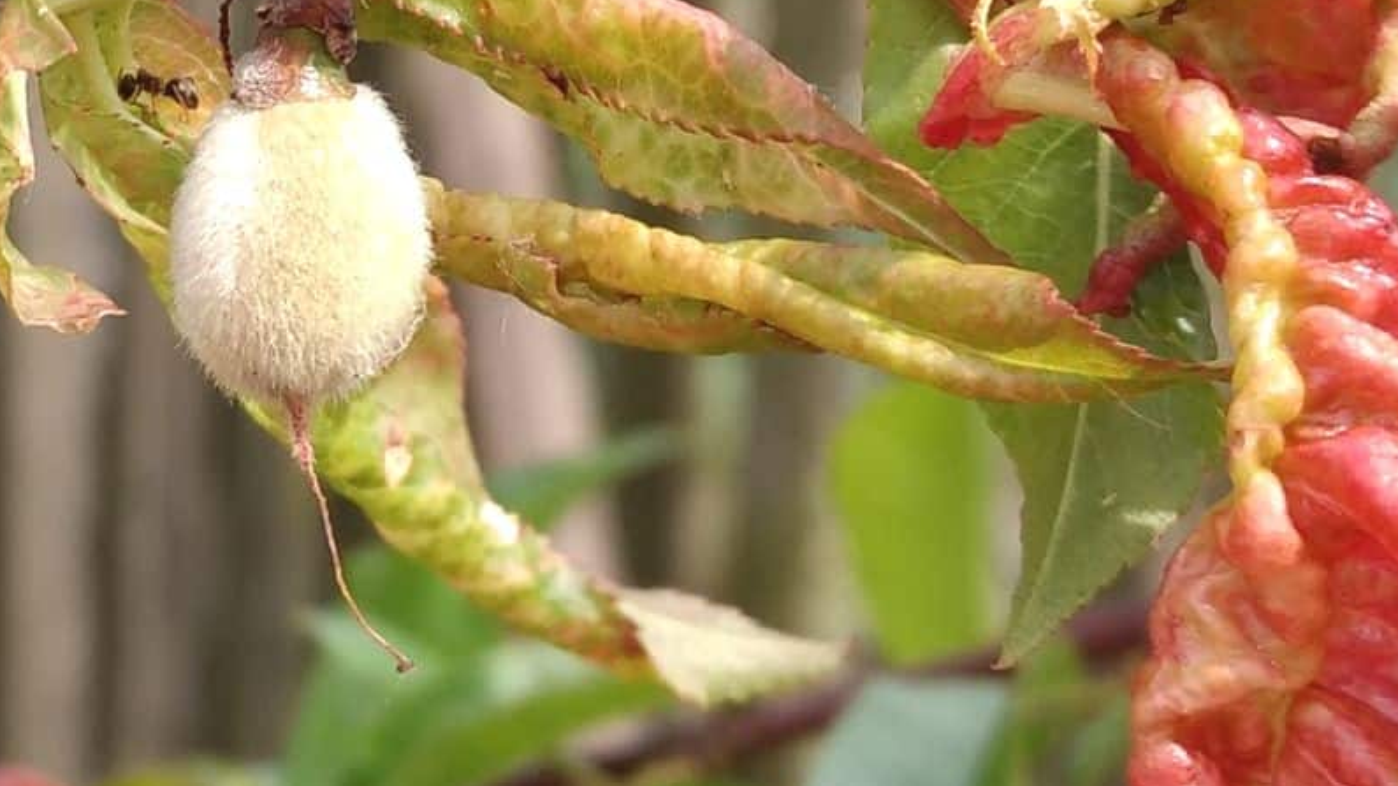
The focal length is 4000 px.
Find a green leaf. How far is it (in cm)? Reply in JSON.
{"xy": [400, 410], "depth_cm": 23.2}
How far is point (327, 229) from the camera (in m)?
0.205
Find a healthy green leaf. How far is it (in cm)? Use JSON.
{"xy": [1059, 236], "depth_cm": 22.3}
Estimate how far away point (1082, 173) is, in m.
0.224
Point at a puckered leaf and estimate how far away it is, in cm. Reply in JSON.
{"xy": [1368, 684], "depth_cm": 19.5}
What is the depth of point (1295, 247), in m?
0.198
